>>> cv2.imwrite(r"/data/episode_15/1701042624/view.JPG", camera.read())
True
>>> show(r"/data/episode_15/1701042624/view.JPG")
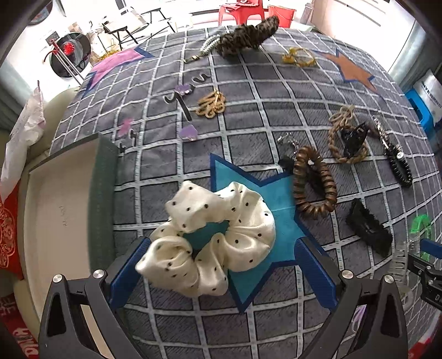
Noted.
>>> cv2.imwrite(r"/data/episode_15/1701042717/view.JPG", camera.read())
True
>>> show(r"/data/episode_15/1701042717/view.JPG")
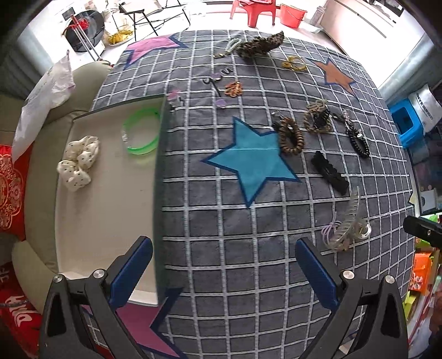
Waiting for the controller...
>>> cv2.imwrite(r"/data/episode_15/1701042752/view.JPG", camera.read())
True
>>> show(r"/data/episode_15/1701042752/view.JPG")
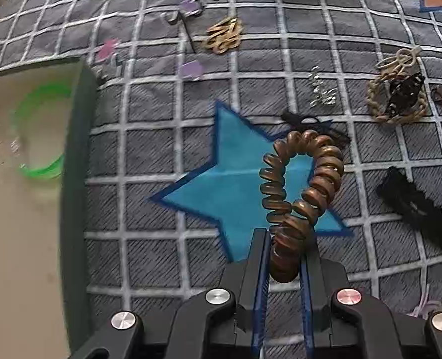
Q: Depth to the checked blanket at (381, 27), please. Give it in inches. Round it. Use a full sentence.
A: Measured from the camera, the checked blanket at (381, 27) is 9 inches away.
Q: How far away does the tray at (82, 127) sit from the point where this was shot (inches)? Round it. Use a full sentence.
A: From the viewpoint of this photo, the tray at (82, 127) is 8 inches away.
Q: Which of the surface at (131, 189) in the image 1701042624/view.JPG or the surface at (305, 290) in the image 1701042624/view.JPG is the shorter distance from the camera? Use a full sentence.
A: Comparing the surface at (131, 189) in the image 1701042624/view.JPG and the surface at (305, 290) in the image 1701042624/view.JPG, the smaller distance from the camera belongs to the surface at (305, 290) in the image 1701042624/view.JPG.
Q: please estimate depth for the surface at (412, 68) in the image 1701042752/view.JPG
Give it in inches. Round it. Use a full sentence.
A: Along the camera's viewing axis, the surface at (412, 68) in the image 1701042752/view.JPG is 9 inches out.
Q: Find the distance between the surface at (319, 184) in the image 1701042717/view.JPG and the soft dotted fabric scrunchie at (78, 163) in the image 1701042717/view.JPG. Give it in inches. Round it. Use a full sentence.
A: The surface at (319, 184) in the image 1701042717/view.JPG and the soft dotted fabric scrunchie at (78, 163) in the image 1701042717/view.JPG sit about 15 inches from each other.
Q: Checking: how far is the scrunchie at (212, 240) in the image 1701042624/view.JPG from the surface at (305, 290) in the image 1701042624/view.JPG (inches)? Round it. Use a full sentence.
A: Between the scrunchie at (212, 240) in the image 1701042624/view.JPG and the surface at (305, 290) in the image 1701042624/view.JPG, the distance is 4 inches.
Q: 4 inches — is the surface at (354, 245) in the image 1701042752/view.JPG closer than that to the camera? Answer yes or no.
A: no
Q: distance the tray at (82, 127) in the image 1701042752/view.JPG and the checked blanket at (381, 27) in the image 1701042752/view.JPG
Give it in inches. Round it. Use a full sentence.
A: The segment joining the tray at (82, 127) in the image 1701042752/view.JPG and the checked blanket at (381, 27) in the image 1701042752/view.JPG has a length of 11 inches.
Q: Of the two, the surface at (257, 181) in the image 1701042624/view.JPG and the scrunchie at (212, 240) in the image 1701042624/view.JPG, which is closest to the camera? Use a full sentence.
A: From the camera's viewpoint, the closer of the surface at (257, 181) in the image 1701042624/view.JPG and the scrunchie at (212, 240) in the image 1701042624/view.JPG is the scrunchie at (212, 240) in the image 1701042624/view.JPG.
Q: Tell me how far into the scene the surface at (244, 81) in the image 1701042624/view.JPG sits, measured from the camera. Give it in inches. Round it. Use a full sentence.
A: The surface at (244, 81) in the image 1701042624/view.JPG has a depth from the camera of 7 inches.
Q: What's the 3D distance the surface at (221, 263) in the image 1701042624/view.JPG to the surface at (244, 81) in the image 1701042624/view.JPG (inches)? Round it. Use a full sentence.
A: The vector from the surface at (221, 263) in the image 1701042624/view.JPG to the surface at (244, 81) in the image 1701042624/view.JPG has a length of 8 inches.
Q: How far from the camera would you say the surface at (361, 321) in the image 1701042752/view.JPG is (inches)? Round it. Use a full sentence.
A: The distance between the lens and the surface at (361, 321) in the image 1701042752/view.JPG is 3 inches.
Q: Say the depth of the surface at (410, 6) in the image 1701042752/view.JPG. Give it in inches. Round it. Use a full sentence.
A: From the look of it, the surface at (410, 6) in the image 1701042752/view.JPG is 10 inches from the camera.
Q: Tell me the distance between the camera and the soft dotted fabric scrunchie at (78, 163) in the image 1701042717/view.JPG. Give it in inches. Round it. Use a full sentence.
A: The soft dotted fabric scrunchie at (78, 163) in the image 1701042717/view.JPG has a depth from the camera of 8 inches.
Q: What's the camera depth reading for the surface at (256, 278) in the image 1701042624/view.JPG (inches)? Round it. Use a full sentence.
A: The distance between the lens and the surface at (256, 278) in the image 1701042624/view.JPG is 5 inches.
